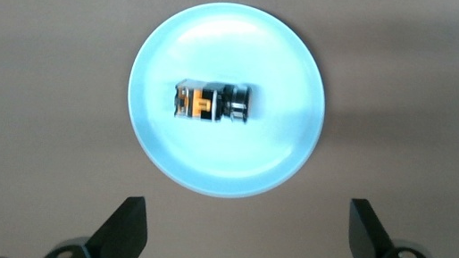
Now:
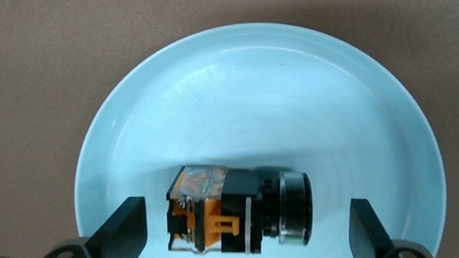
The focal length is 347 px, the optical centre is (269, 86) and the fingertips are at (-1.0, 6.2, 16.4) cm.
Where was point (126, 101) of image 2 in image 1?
[159, 39]
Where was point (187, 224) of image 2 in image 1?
[184, 103]
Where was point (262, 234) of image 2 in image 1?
[222, 114]
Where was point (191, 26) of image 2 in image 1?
[197, 1]
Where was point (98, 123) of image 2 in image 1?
[143, 50]
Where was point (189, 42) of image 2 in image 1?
[194, 10]
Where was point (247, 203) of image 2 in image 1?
[214, 93]
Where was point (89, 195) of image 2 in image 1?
[136, 90]
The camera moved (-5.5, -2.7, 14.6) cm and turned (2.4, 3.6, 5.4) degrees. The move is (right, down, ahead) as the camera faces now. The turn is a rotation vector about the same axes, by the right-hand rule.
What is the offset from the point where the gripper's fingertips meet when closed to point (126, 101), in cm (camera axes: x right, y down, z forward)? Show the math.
In image 1: (159, 39)
Lens distortion: small
Corrected for the turn = (159, 39) rotated by (-2.4, -3.6, -5.4) degrees = (132, 65)
Shift in y = 65 − 101 = -36 px
Pixels from centre = 65 − 86 = -21 px
Depth = (focal length × move down − pixels from centre × move ahead) / shift = (347 × (-2.7) − (-21) × 14.6) / (-36) = (-936.9 − (-306.6)) / (-36) = -630.3 / (-36) = 17.5 cm
Right of the camera = (x − centre x) × depth / focal length = (126 − 269) × 17.5 / 347 = -7.2 cm
Down from the camera = (y − centre y) × depth / focal length = (101 − 86) × 17.5 / 347 = 0.8 cm
Offset = (right, down, depth) − fingertips = (-7.2, 0.8, 17.5) − (-1.0, 6.2, 16.4) = (-6.2, -5.4, 1.1) cm
If I closed now, would that point be between the fingertips? no
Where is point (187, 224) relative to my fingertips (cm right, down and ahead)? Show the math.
In image 1: (184, 103)
Lens distortion: small
Corrected for the turn = (184, 103) rotated by (-2.4, -3.6, -5.4) degrees = (163, 127)
Shift in y = 127 − 224 = -97 px
Pixels from centre = 127 − 86 = 41 px
Depth = (focal length × move down − pixels from centre × move ahead) / shift = (347 × (-2.7) − 41 × 14.6) / (-97) = (-936.9 − 598.6) / (-97) = -1535.5 / (-97) = 15.8 cm
Right of the camera = (x − centre x) × depth / focal length = (187 − 269) × 15.8 / 347 = -3.7 cm
Down from the camera = (y − centre y) × depth / focal length = (224 − 86) × 15.8 / 347 = 6.3 cm
Offset = (right, down, depth) − fingertips = (-3.7, 6.3, 15.8) − (-1.0, 6.2, 16.4) = (-2.7, 0.1, -0.6) cm
If I closed now, would that point be between the fingertips? maybe
